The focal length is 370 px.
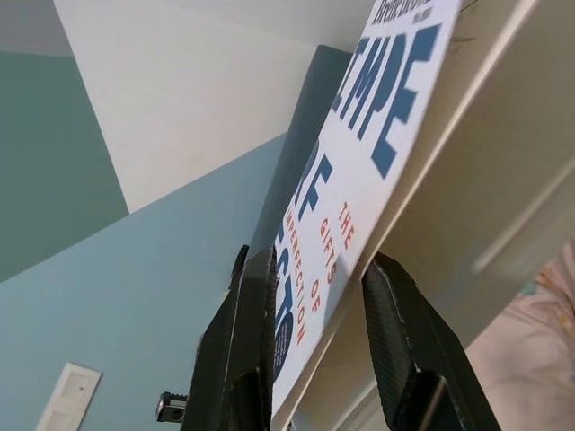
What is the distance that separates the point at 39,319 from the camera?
843mm

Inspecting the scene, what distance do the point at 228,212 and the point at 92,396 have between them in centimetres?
50.8

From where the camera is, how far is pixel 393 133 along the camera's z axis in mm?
88

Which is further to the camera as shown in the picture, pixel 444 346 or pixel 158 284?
pixel 158 284

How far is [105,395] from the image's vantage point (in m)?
0.822

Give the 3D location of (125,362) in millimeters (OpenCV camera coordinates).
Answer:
(-370, 334, 838)

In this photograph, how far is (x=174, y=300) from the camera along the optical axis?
2.841ft

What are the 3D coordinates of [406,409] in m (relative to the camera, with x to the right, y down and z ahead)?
(0.022, 0.037, 0.070)

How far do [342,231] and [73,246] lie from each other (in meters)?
0.936

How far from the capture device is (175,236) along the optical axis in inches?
35.30

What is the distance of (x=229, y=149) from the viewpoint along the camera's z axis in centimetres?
95.8

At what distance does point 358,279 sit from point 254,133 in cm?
91.9

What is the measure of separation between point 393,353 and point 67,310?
0.957 metres

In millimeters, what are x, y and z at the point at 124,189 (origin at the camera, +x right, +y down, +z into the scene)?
(-406, -64, 910)

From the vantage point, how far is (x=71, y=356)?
2.733ft

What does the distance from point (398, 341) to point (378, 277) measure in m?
0.016

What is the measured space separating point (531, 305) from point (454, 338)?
533mm

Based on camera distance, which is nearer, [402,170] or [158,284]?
[402,170]

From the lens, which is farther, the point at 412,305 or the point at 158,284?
the point at 158,284

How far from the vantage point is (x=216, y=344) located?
0.230 ft

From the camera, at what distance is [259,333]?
0.070 m
